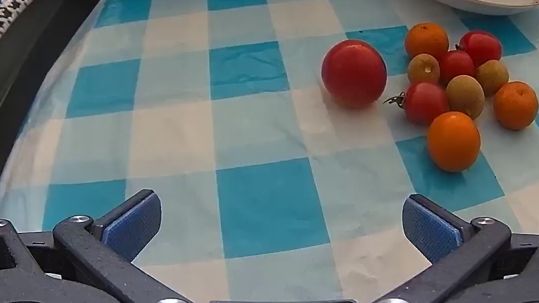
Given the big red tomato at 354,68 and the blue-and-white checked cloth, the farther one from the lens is the blue-and-white checked cloth.
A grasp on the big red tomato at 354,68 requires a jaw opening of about 1.6 inches.
